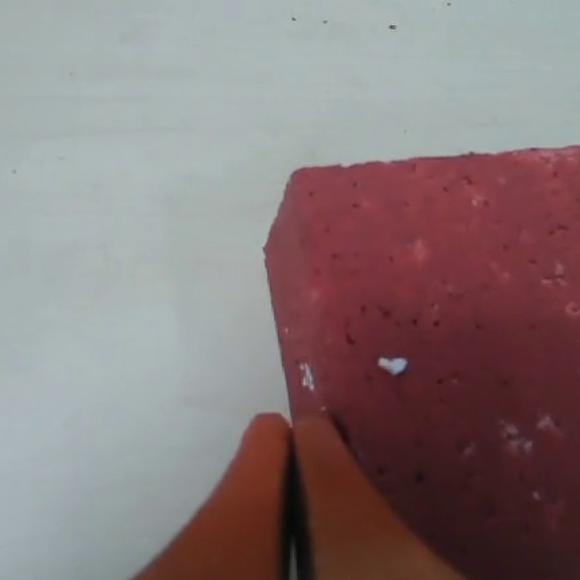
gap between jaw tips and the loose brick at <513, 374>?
4.2 centimetres
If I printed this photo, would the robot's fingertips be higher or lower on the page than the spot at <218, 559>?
higher
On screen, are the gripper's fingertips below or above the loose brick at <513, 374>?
below
